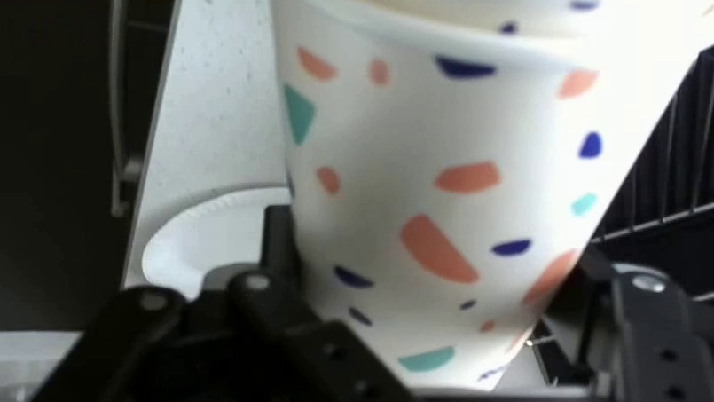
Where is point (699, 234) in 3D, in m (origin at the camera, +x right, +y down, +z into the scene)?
(0.294, 0.028, 0.601)

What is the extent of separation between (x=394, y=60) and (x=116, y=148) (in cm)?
60.1

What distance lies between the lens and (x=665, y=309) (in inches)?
4.70

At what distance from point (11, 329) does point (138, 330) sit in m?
0.856

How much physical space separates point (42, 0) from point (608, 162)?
1.343 m

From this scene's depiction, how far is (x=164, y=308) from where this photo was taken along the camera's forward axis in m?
0.110

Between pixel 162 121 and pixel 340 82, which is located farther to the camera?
pixel 162 121

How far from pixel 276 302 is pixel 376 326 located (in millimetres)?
32

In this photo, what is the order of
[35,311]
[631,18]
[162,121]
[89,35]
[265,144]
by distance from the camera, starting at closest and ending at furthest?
[631,18]
[162,121]
[265,144]
[35,311]
[89,35]

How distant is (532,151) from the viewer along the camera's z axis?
103 mm

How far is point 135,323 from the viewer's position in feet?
0.346

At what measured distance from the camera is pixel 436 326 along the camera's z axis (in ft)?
0.453

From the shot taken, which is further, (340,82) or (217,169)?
(217,169)

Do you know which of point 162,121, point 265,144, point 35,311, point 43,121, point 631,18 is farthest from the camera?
point 43,121

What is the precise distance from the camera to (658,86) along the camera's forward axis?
0.101 m

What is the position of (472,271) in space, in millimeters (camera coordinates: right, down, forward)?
(21, 13, 125)

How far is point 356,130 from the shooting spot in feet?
0.351

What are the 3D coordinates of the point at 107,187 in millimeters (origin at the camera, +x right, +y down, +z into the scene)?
(-401, -21, 1011)

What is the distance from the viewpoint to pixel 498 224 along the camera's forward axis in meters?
0.115

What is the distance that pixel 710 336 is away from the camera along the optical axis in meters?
0.123

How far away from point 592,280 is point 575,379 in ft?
1.640

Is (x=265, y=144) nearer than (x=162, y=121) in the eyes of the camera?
No

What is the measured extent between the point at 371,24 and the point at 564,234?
5.8cm
